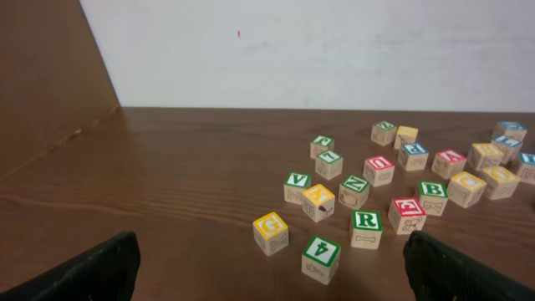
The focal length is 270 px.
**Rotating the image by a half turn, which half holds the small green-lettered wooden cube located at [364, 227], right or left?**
left

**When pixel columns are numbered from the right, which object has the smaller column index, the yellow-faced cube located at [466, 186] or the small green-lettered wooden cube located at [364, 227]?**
the yellow-faced cube

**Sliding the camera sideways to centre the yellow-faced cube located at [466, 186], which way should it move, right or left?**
right

